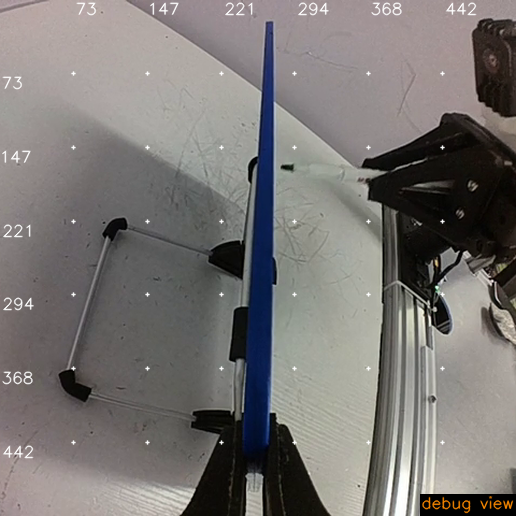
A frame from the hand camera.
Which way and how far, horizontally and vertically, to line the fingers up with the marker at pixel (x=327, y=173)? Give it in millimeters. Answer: 37 millimeters right; 41 millimeters up
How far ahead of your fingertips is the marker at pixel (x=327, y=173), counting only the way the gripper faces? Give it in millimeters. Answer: Approx. 135 millimeters
